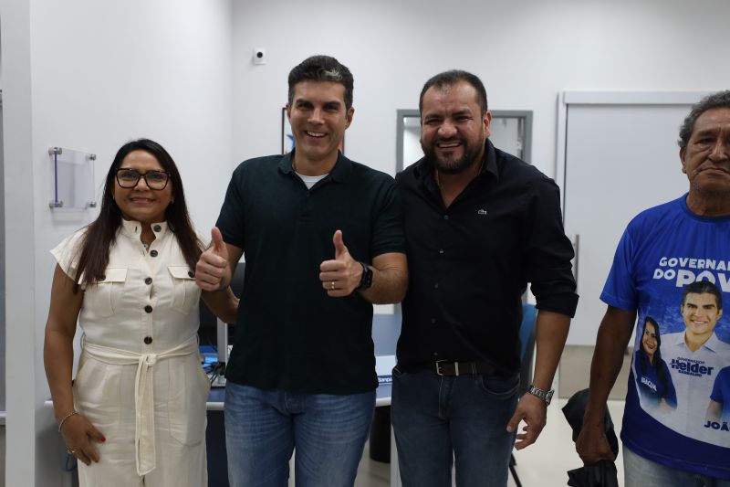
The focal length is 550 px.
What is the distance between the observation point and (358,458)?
1.56 m

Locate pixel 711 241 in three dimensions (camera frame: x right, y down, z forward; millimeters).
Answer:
(844, -4, 1352)

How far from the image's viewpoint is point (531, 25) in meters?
4.54

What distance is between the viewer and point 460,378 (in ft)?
5.20

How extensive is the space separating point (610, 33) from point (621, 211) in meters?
1.45

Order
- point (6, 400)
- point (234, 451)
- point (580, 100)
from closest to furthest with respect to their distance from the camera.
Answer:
point (234, 451) → point (6, 400) → point (580, 100)

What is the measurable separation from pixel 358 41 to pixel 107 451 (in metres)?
3.85

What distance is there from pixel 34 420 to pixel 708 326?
2050mm

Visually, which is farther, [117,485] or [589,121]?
[589,121]

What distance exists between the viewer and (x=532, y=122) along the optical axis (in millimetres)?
4574

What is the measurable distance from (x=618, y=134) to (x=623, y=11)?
1.00m

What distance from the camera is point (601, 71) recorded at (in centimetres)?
452

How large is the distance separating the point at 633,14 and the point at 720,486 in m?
4.20

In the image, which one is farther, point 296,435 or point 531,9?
point 531,9

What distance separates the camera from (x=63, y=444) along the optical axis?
203cm

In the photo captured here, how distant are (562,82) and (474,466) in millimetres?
3778

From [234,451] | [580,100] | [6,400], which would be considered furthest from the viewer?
[580,100]

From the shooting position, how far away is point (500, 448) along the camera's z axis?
1.60 m

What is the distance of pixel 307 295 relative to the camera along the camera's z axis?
4.95 ft

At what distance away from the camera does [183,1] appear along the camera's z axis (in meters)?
3.53

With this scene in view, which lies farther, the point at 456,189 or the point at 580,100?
the point at 580,100

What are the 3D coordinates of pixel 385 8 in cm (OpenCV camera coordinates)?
(17, -195, 460)

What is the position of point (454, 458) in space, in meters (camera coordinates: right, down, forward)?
(0.27, 0.64, 1.66)
